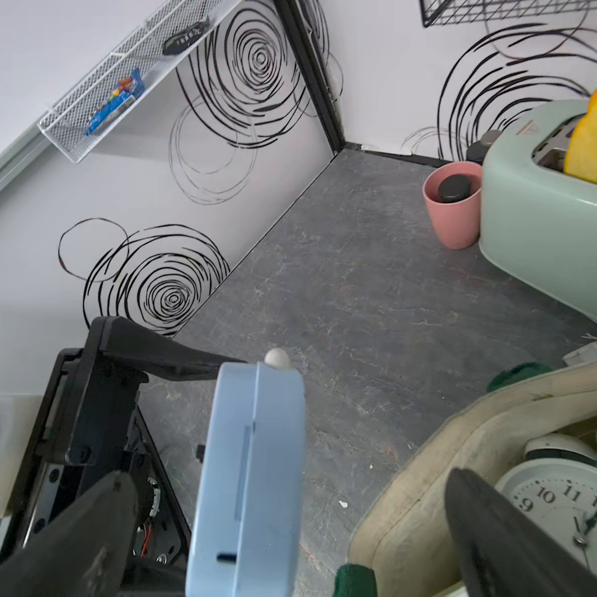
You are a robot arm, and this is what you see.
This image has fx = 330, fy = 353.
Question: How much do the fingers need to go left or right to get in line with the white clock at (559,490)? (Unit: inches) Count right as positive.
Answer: 7.8

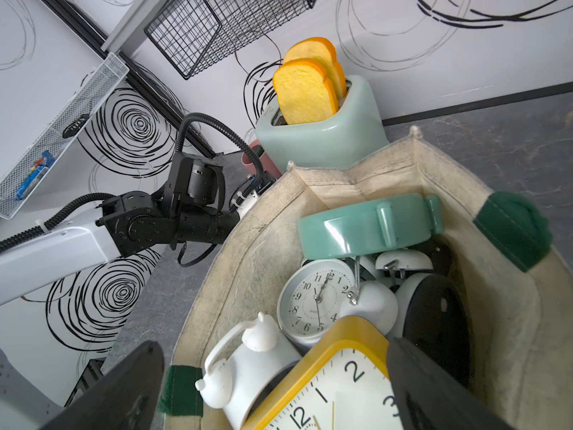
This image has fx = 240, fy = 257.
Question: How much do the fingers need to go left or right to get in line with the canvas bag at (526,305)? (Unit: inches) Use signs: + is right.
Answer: 6.0

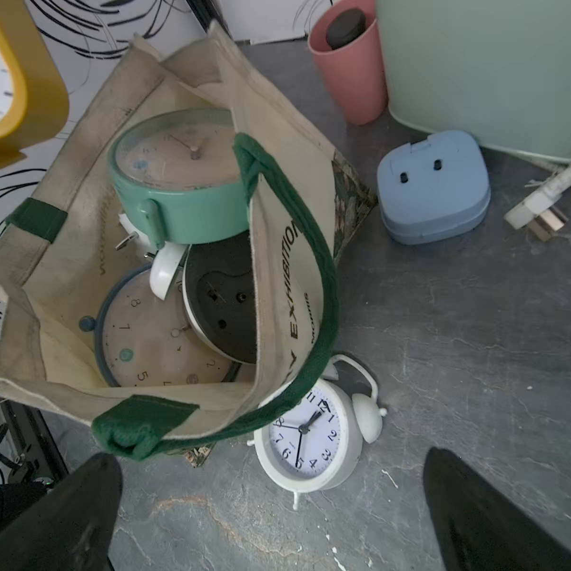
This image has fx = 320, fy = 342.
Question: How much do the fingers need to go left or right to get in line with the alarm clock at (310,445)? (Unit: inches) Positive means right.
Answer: 1.2

